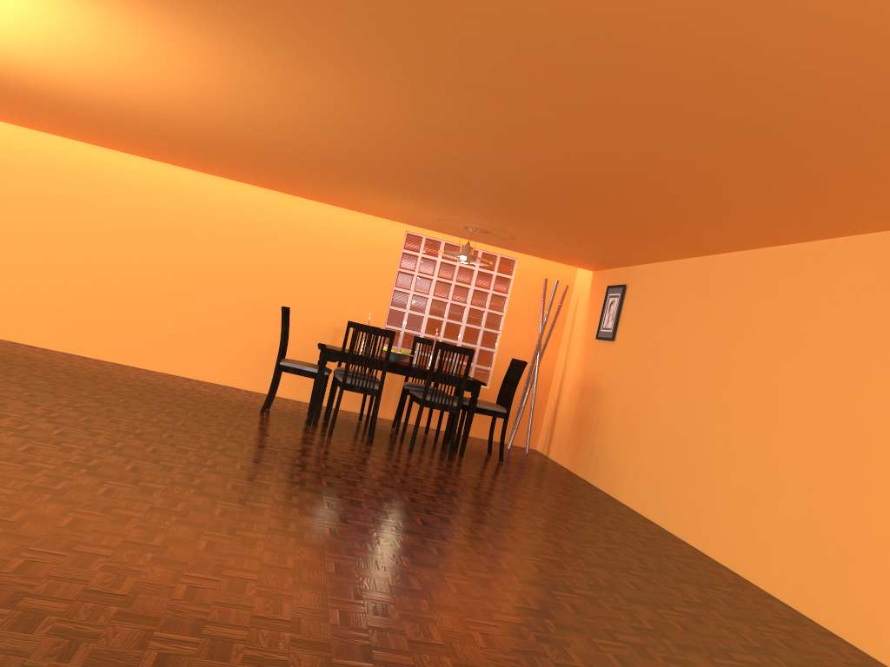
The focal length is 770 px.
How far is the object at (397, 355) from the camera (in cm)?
594.1
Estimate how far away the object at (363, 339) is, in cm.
581.6
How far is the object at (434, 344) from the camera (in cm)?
599.4
